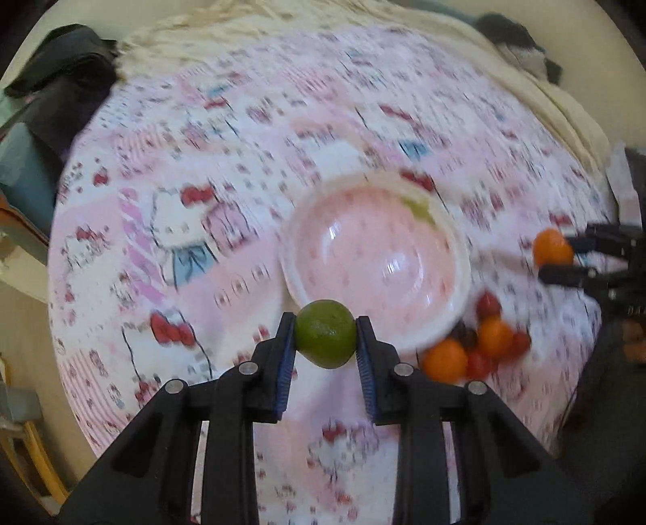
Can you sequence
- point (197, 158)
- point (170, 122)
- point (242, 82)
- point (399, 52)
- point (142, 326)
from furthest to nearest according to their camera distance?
point (399, 52), point (242, 82), point (170, 122), point (197, 158), point (142, 326)

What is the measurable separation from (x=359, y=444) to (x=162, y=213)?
0.325 meters

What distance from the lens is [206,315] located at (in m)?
0.217

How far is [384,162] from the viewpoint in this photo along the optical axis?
302 millimetres

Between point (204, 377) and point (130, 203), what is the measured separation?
0.224m

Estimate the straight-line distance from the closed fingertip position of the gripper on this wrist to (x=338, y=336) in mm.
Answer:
22

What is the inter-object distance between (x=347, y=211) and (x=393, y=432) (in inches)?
9.69

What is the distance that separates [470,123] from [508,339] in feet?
1.312

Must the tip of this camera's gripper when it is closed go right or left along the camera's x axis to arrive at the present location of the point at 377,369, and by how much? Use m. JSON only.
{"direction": "right", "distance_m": 0.019}

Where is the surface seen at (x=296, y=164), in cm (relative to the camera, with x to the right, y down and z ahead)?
(-3.5, -12.0, 29.8)

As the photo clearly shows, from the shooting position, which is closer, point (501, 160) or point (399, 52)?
point (501, 160)

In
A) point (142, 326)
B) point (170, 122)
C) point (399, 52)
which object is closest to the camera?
point (142, 326)

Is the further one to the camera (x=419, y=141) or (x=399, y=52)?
(x=399, y=52)

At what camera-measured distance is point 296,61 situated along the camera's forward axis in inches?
16.49

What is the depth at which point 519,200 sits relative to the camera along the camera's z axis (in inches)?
12.29

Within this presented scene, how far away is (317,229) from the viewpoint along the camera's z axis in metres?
0.271

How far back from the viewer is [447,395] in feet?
0.202

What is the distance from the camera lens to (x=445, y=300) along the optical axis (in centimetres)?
23.3

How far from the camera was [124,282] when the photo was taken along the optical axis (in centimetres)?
19.5

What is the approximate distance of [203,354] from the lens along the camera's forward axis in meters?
0.204

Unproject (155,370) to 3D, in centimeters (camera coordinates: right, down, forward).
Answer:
(-16.2, 10.7, 18.0)

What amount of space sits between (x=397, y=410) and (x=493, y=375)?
0.748ft

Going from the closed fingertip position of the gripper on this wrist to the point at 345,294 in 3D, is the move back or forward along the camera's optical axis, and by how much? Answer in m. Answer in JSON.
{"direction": "forward", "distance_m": 0.119}

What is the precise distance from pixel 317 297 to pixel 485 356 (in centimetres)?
18.4

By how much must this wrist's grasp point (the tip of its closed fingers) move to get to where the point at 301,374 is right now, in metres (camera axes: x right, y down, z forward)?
(-0.020, 0.066, 0.070)

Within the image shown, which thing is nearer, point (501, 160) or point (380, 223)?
point (380, 223)

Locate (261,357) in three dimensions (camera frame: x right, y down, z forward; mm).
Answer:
(-23, 36, 85)
